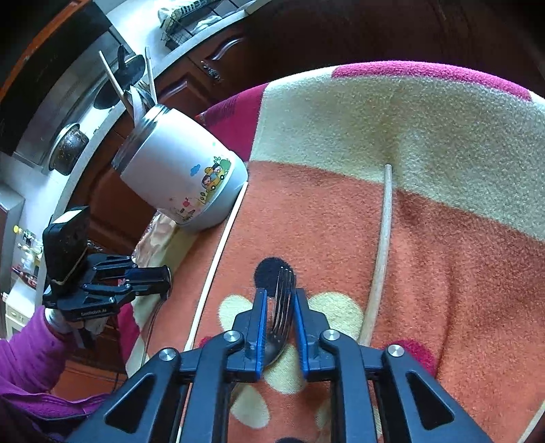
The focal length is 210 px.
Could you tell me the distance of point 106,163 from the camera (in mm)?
538

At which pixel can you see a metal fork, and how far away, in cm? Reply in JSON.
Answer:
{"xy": [283, 307], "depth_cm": 12.2}

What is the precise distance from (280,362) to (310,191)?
12.3 cm

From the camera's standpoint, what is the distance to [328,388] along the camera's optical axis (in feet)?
0.29

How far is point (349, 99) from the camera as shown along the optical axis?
12.4 cm

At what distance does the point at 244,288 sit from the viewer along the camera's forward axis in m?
0.15

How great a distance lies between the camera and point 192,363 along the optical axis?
66 millimetres

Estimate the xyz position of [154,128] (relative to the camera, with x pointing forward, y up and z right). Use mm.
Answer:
(139, 97, -102)

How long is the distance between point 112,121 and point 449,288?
0.88 metres

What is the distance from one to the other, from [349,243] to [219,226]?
0.14m

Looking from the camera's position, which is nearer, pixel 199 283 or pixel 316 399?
pixel 316 399

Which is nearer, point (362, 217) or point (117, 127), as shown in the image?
point (362, 217)

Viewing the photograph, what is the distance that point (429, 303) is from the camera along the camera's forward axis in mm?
79

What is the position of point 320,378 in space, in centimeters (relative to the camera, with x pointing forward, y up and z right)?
(6.7, -5.2, 1.8)

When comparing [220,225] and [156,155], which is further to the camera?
[220,225]

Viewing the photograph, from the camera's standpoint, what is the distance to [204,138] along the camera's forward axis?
0.584ft

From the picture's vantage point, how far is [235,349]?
0.07m

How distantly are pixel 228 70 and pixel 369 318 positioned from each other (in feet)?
3.19
